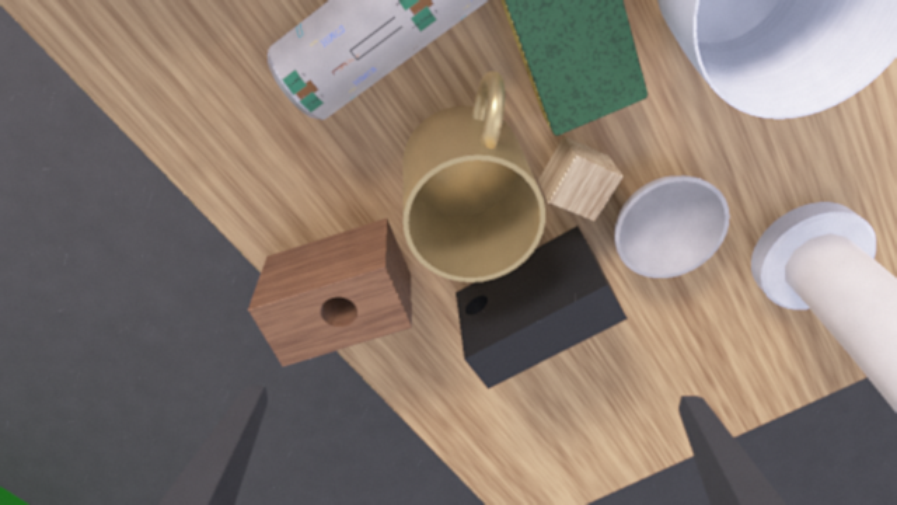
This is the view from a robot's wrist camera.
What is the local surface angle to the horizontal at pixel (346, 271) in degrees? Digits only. 89
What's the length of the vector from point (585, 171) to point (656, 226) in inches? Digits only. 4
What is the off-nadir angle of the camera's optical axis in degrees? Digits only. 31
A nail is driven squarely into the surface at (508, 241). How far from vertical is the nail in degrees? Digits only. 90
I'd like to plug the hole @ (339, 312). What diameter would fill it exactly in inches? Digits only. 1
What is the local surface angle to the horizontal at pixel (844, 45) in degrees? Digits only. 81
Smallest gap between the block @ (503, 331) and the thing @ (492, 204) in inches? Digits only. 2
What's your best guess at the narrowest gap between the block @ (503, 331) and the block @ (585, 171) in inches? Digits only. 1
